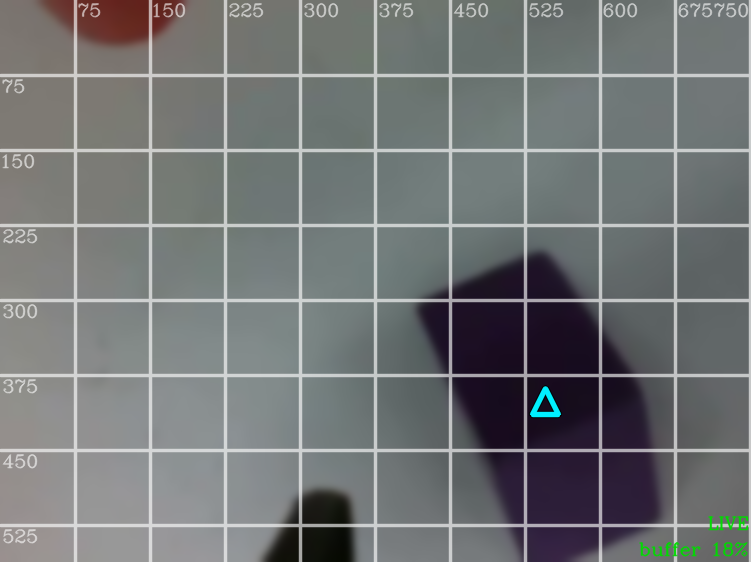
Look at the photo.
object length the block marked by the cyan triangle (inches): 2
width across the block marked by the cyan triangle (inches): 1
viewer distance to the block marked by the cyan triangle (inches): 7
